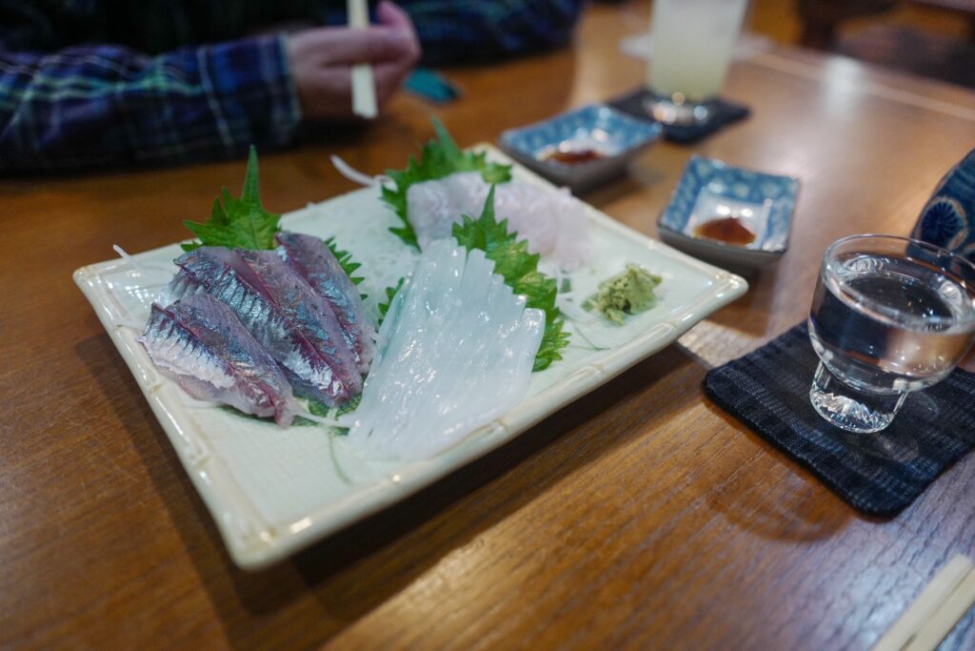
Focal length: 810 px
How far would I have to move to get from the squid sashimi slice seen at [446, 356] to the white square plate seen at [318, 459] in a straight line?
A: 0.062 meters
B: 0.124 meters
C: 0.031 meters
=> A
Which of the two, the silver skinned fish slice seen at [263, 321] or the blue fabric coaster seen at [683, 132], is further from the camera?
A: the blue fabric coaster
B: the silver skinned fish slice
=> A
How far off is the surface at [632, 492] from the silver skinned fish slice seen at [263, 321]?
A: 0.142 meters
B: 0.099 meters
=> A
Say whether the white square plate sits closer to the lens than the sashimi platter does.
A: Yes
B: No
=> A
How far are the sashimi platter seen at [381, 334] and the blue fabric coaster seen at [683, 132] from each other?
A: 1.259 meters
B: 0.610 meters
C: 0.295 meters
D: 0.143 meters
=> C
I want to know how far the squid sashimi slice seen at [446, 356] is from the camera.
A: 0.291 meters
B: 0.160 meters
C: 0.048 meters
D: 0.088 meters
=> A
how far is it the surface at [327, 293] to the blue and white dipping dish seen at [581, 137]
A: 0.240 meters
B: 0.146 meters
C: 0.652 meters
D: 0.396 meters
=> A
